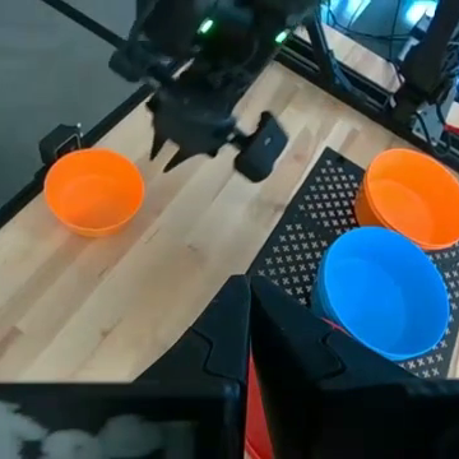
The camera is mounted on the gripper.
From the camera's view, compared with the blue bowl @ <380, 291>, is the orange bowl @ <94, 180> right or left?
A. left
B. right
A.

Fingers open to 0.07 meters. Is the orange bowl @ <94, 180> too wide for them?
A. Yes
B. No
A.

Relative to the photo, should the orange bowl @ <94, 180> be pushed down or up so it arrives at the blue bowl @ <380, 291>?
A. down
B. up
A.

